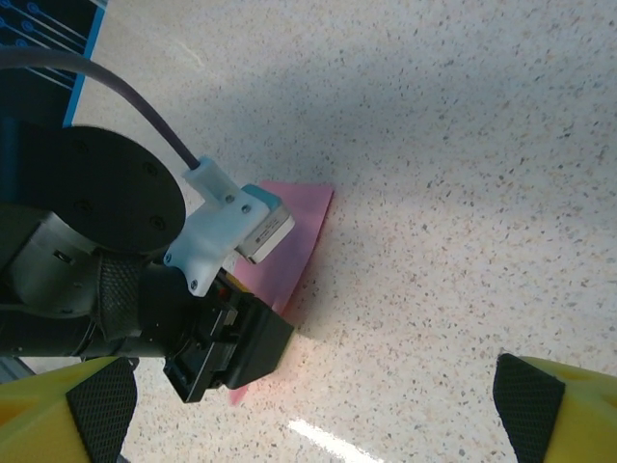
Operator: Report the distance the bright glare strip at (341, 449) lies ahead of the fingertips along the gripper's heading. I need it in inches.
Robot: 4.2
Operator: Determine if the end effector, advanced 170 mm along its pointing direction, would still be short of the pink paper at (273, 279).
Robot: Yes
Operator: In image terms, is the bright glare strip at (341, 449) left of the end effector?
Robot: No
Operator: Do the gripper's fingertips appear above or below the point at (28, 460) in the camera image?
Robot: Above
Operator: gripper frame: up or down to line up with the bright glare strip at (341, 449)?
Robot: down
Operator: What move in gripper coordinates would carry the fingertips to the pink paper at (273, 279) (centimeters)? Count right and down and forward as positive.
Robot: (-3.5, 11.3, 21.8)
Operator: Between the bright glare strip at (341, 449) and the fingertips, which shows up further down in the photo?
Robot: The bright glare strip at (341, 449)
